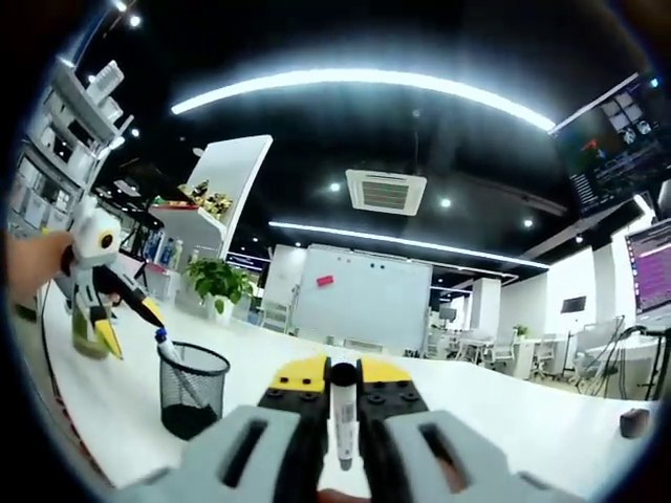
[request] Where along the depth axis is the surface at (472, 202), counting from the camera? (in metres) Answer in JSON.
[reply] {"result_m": 3.17}
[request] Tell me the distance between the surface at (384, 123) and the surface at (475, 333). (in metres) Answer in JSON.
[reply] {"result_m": 4.36}
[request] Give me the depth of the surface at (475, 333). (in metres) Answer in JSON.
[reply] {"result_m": 3.95}
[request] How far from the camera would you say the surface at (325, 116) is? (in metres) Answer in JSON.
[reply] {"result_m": 2.34}
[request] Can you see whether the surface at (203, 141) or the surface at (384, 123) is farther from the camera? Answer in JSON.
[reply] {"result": "surface at (203, 141)"}
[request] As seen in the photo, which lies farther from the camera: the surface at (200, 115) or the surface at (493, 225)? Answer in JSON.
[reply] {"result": "surface at (493, 225)"}
